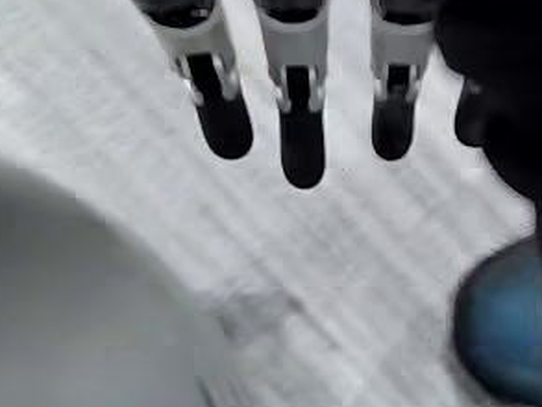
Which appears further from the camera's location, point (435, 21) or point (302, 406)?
point (302, 406)

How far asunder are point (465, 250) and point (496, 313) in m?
0.12

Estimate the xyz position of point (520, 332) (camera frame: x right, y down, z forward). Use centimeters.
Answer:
(22.2, 11.3, 46.2)

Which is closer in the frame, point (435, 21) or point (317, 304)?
point (435, 21)

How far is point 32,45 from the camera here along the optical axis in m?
0.59

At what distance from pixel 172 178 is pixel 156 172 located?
0.64 inches

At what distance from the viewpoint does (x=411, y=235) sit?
1.963 ft

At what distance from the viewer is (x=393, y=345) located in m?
0.57

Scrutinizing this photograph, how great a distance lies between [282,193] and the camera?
0.59 m

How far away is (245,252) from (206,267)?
0.04 metres

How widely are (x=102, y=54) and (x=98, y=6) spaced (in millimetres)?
49

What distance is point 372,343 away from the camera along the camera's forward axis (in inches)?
22.31

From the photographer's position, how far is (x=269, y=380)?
0.55 meters

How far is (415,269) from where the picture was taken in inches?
23.25

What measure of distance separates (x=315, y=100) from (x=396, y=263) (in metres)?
0.45

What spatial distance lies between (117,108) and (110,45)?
6.4 cm

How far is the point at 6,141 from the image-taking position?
56.9cm

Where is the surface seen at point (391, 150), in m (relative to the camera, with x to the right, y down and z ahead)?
(0.041, -0.018, 0.187)

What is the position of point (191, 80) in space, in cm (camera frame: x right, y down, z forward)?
(-2.0, -3.3, 16.3)

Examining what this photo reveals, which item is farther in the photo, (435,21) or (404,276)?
(404,276)

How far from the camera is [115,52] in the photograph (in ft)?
1.98
